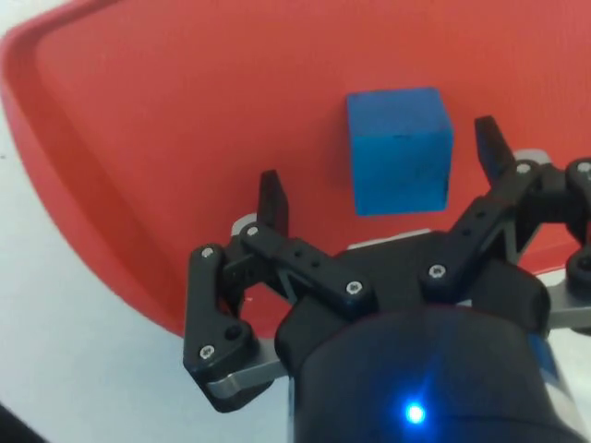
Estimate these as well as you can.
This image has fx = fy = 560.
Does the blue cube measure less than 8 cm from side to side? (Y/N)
Y
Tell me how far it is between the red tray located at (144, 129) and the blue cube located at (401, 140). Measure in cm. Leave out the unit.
15.4
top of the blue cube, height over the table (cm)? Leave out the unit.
6.8
